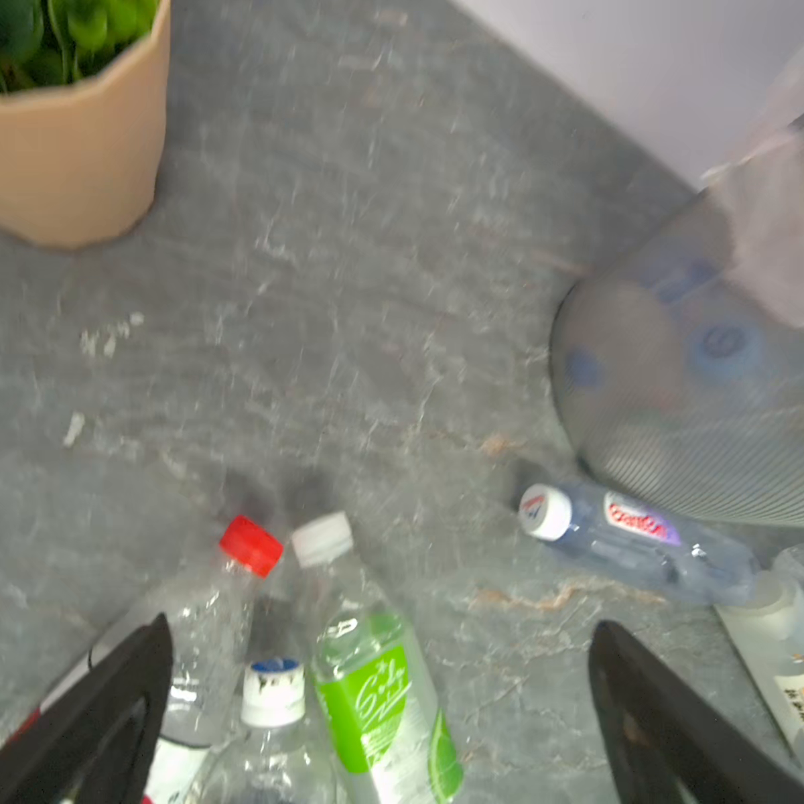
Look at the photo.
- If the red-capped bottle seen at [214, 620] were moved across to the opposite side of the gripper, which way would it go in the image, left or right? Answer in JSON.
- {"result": "right"}
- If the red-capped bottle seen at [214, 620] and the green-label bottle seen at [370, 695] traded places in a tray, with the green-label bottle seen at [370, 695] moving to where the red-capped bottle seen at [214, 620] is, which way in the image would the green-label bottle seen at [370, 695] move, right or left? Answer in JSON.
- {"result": "left"}
